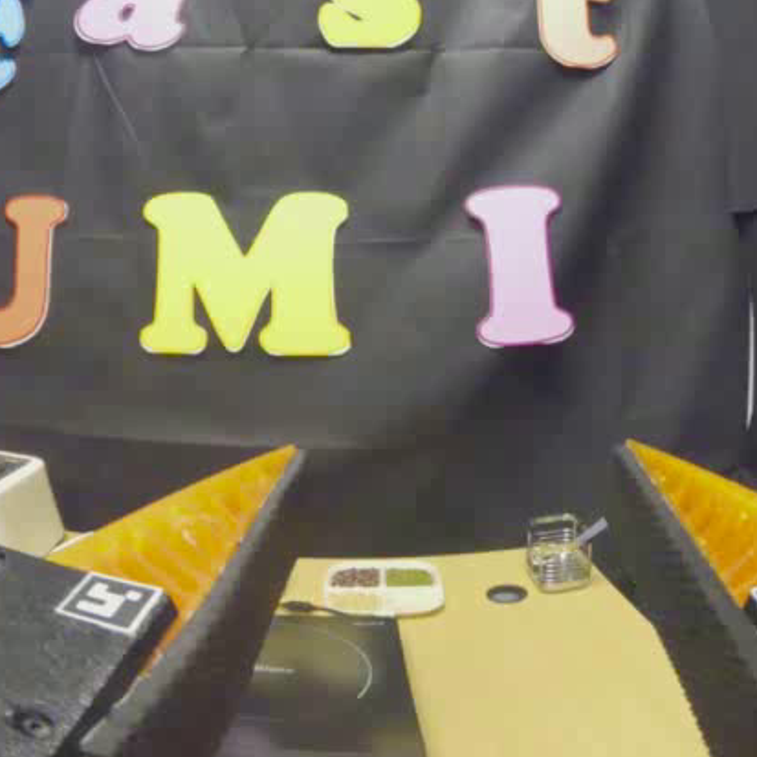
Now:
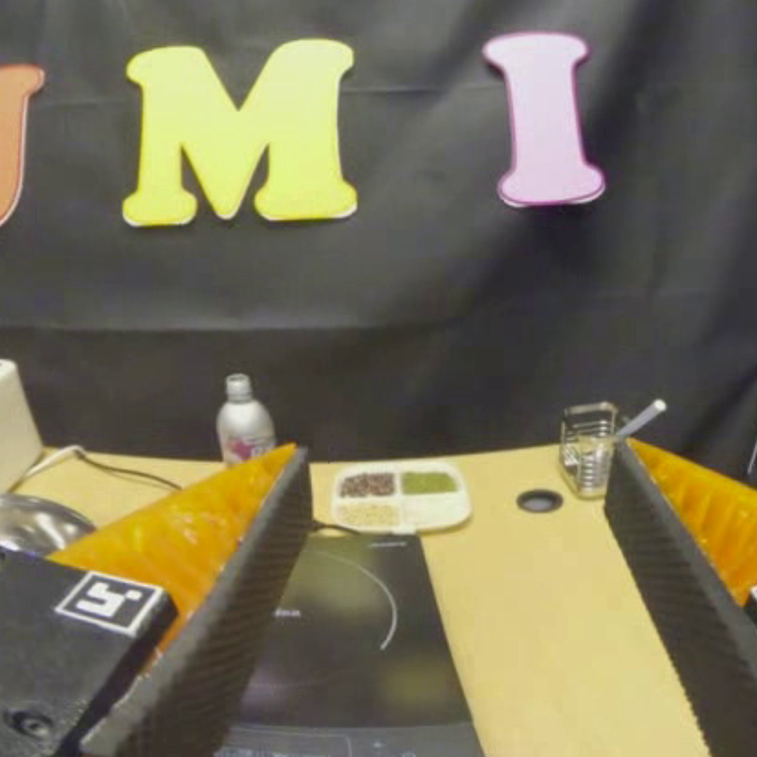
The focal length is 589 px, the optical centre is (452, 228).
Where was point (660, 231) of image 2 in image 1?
[628, 363]
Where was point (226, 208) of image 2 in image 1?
[233, 342]
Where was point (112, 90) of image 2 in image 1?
[130, 229]
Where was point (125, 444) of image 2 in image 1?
hidden
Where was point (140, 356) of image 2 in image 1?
[155, 464]
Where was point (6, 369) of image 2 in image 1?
[35, 465]
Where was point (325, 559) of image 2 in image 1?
[315, 633]
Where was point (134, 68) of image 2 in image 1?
[150, 210]
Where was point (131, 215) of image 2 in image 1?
[148, 343]
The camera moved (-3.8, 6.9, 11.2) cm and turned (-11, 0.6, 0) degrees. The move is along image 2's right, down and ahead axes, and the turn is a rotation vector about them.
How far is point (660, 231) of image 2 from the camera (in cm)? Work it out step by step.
In image 1: (628, 363)
Lens distortion: too large to triangulate
Depth ≈ 91.9 cm
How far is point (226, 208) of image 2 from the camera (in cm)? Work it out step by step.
In image 1: (233, 342)
Lens distortion: too large to triangulate
Depth ≈ 84.6 cm
